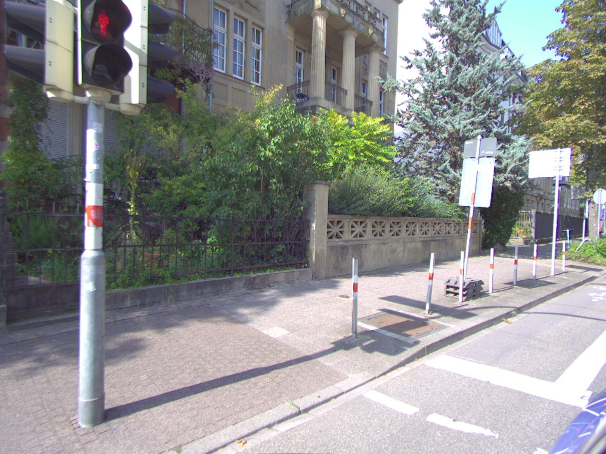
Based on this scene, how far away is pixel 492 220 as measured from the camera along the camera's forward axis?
17.9 m

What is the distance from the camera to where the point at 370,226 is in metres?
9.60

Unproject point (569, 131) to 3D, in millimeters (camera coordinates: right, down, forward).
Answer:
(10633, -3657, 15267)

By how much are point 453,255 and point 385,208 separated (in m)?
4.86

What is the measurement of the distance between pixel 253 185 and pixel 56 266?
3738mm

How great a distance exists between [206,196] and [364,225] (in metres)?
4.08

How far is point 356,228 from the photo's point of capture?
363 inches

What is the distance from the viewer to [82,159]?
7.92 metres

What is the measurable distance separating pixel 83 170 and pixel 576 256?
697 inches

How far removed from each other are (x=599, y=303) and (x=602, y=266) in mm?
8243

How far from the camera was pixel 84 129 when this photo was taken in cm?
1008

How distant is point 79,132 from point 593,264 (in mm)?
17761

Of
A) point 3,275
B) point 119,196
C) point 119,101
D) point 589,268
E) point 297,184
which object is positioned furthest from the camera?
point 589,268

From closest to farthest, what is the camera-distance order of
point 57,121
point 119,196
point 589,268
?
point 119,196 < point 57,121 < point 589,268

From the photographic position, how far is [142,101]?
9.06 feet

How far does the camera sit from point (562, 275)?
34.8 feet

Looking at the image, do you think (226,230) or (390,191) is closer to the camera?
(226,230)

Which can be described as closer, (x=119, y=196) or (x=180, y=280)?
(x=180, y=280)

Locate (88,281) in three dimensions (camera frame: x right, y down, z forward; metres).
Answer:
(-2.75, 0.67, 4.76)

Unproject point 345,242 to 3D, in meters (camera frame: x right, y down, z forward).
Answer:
(0.98, 0.35, 8.77)

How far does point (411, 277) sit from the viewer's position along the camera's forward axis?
28.8ft

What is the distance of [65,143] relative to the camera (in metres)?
9.77
